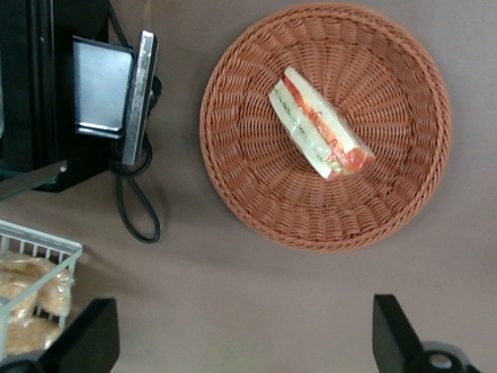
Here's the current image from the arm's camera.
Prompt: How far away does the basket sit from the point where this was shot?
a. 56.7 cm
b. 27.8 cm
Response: a. 56.7 cm

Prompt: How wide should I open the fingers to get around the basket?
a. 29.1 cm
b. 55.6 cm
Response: a. 29.1 cm

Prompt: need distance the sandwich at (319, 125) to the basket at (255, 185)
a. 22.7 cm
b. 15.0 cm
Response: b. 15.0 cm

